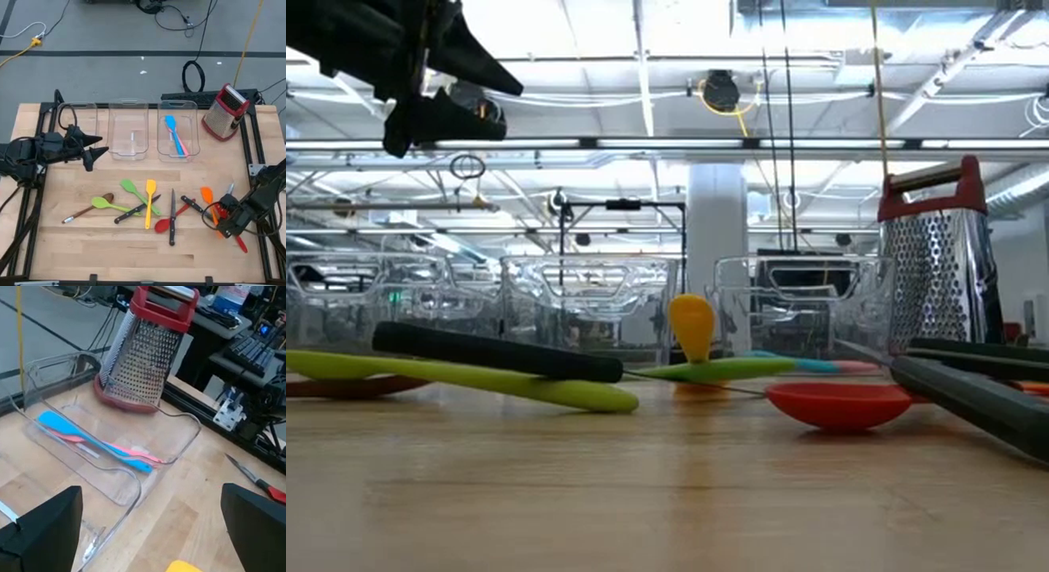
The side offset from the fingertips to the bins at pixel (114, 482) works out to 27mm to the left.
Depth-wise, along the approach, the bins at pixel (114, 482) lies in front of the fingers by 291mm.
